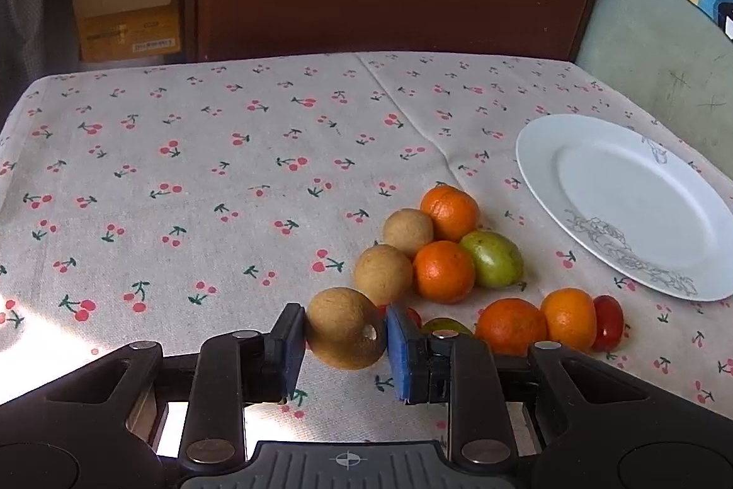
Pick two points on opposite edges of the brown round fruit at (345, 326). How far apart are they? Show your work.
Real size: about 2.5 cm
Edge pixels: (345, 288), (345, 368)
Size in the image = 368 - 288 = 80 px
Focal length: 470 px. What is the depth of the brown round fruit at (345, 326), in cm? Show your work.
Depth = focal length * real size / size in the image = 470 * 2.5 / 80 = 14.7 cm
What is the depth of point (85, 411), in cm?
6.3
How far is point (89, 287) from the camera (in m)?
0.190
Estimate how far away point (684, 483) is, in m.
0.044
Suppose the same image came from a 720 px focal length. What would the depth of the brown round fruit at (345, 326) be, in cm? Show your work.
Depth = focal length * real size / size in the image = 720 * 2.5 / 80 = 22.5 cm
